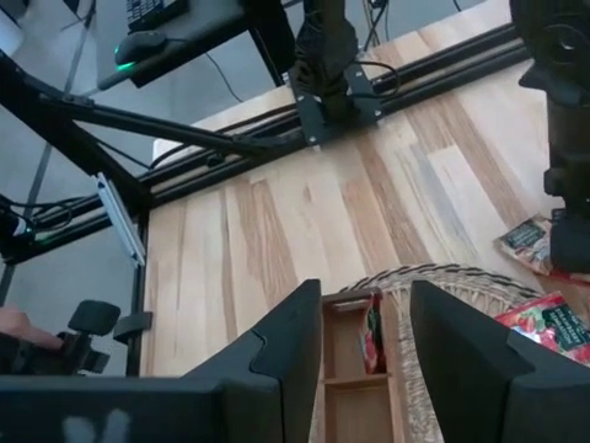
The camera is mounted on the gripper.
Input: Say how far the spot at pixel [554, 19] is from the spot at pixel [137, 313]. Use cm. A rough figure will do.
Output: 58 cm.
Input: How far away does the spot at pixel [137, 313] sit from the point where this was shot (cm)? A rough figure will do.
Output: 58 cm.
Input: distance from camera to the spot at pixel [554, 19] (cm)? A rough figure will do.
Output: 23 cm.
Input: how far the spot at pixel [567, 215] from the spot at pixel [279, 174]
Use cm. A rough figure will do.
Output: 40 cm.
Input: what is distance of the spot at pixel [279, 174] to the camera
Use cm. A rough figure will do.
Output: 63 cm.
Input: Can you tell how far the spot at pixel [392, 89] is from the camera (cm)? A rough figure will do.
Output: 63 cm.
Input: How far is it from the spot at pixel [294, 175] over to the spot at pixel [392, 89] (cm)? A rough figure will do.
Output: 21 cm.
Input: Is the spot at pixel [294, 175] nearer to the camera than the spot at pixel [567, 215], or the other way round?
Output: The spot at pixel [567, 215].
